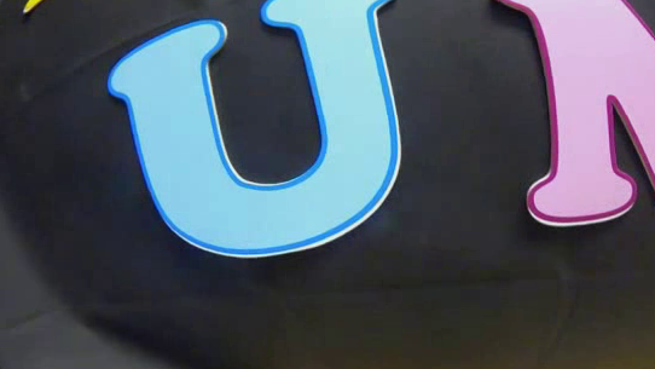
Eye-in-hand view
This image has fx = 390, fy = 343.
The estimated depth of the surface at (267, 182) from the camera is 38.7 centimetres.
Judging by eye, the surface at (395, 153) is 35.0 centimetres from the camera.
The surface at (504, 235) lies at roughly 34.2 centimetres from the camera.
The range from the camera to the surface at (457, 132) is 33.4 centimetres.
The real-world distance between the surface at (651, 189) and the surface at (267, 182) is approximately 38.3 centimetres.
